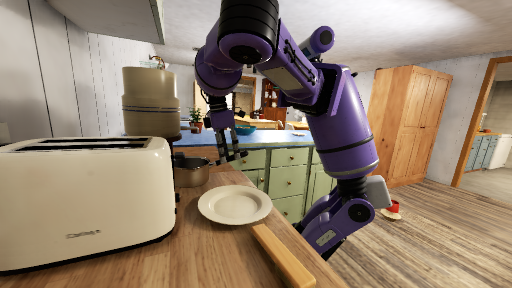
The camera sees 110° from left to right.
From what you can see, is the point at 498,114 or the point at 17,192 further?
the point at 498,114

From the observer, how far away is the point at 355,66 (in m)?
4.088

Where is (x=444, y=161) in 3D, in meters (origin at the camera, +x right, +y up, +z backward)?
(3.384, -0.314, -3.240)

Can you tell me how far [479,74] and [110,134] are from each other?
4846 mm

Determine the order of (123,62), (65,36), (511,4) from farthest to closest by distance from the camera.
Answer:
(511,4), (123,62), (65,36)

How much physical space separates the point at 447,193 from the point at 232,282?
4.049 m

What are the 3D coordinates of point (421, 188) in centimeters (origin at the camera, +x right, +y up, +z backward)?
(274.6, -73.8, -299.5)

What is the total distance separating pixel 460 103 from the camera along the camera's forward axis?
303.6cm

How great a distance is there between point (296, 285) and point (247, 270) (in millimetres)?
89

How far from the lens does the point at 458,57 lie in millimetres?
3035

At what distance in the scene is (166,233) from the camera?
36.4cm

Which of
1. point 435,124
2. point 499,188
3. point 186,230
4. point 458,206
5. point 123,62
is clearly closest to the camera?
point 186,230

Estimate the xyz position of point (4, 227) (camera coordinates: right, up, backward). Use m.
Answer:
(-0.359, -0.119, -0.258)

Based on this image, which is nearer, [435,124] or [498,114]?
[435,124]

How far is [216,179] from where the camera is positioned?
0.673 metres

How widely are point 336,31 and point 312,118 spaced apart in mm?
2225

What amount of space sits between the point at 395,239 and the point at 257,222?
6.603 ft

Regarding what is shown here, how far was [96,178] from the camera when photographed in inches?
11.34

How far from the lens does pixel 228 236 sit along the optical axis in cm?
38.9

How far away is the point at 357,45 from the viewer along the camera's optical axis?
2.769 m

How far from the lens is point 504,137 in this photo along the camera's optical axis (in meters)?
4.132

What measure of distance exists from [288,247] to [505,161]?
749.2 centimetres

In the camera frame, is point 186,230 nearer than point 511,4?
Yes
